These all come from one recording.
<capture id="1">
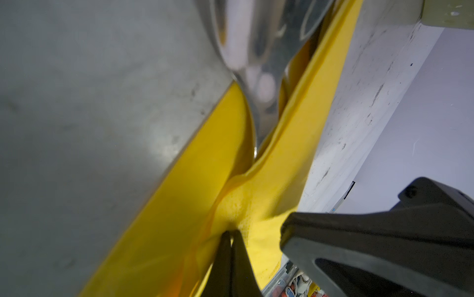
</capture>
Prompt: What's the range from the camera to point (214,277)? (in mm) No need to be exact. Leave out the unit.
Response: 64

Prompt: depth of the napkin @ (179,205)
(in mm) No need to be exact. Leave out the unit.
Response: 59

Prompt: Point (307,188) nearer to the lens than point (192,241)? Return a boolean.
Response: false

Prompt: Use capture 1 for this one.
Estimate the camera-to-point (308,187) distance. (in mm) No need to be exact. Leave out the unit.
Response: 181

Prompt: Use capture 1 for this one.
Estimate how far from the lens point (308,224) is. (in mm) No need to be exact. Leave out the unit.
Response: 78

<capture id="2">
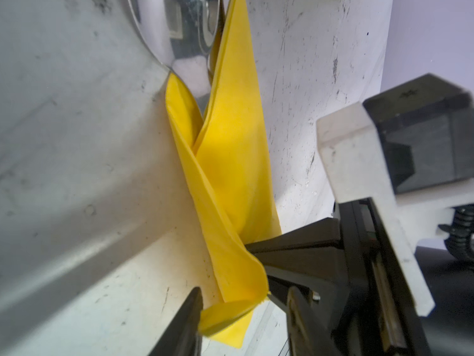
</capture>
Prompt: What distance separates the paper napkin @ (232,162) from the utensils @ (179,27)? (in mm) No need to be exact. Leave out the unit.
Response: 65

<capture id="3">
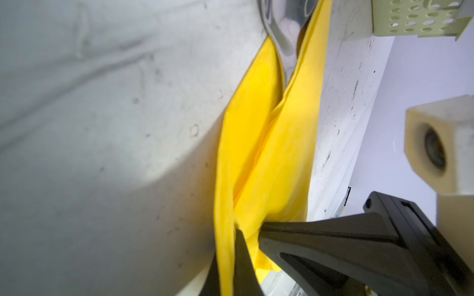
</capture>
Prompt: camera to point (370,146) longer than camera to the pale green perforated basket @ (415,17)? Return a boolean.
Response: true

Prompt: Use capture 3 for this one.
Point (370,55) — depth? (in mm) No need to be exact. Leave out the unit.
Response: 266

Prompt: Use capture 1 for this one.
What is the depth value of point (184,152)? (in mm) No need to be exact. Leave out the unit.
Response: 52

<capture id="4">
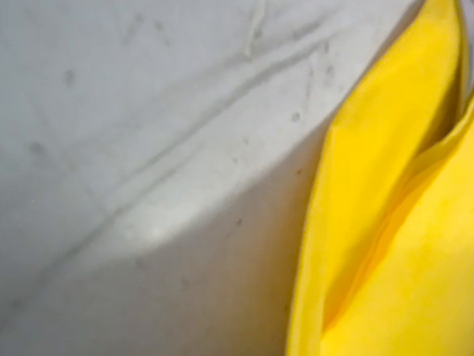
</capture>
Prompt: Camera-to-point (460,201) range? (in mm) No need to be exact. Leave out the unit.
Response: 90

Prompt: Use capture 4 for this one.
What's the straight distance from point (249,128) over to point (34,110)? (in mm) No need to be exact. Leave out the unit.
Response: 28

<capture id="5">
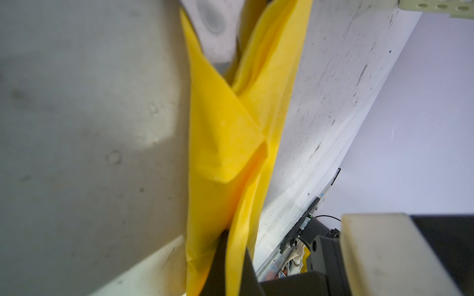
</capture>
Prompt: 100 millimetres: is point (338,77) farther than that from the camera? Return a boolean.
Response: true

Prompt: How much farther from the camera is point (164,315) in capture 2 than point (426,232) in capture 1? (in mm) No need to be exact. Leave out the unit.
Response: 59

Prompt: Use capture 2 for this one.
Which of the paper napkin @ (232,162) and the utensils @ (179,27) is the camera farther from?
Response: paper napkin

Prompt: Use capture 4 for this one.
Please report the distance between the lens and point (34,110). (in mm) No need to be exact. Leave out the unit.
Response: 47

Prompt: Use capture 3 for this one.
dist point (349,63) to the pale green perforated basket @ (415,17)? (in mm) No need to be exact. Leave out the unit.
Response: 87

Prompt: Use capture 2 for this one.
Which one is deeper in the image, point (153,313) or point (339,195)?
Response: point (153,313)

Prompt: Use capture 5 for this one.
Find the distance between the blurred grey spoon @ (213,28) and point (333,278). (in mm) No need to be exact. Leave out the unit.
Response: 142

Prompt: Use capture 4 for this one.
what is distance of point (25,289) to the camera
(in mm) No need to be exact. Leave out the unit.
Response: 53

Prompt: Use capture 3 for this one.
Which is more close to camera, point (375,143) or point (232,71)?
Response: point (232,71)

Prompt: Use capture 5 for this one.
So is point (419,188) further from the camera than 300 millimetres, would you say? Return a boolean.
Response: true

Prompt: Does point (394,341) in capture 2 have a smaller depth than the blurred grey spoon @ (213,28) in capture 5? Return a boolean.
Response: false

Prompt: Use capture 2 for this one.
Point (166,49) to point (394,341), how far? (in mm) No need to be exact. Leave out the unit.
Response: 153

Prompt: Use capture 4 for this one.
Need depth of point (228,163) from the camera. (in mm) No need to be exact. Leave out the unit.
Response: 62

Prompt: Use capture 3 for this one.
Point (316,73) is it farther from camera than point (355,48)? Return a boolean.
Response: false

